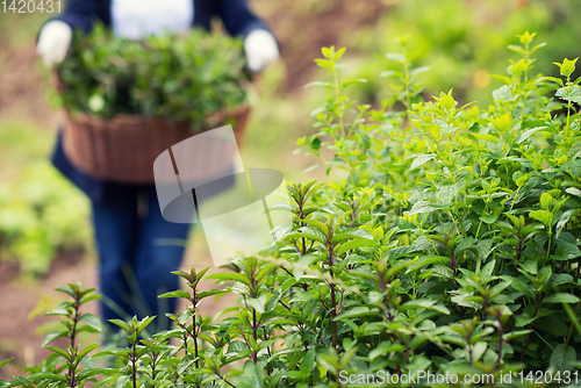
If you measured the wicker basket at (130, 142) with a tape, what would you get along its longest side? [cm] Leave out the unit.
42.1
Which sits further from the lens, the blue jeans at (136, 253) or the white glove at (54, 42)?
blue jeans
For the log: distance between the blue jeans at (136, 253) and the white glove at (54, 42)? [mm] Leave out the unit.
614
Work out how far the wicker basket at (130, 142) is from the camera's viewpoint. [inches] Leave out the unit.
56.2
